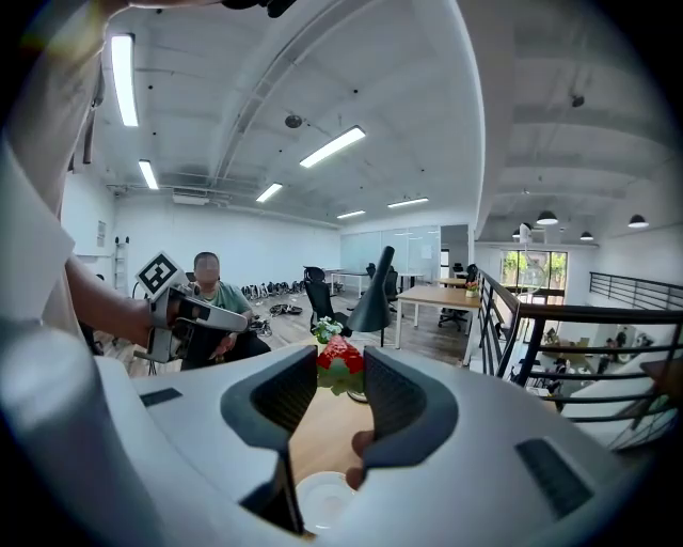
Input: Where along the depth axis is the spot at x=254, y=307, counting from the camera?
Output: around 3.89 m
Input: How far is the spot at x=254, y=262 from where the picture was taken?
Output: around 4.80 m
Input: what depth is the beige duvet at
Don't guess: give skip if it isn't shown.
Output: skip
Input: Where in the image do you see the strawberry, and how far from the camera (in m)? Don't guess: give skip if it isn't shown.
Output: x=339, y=362, 0.10 m
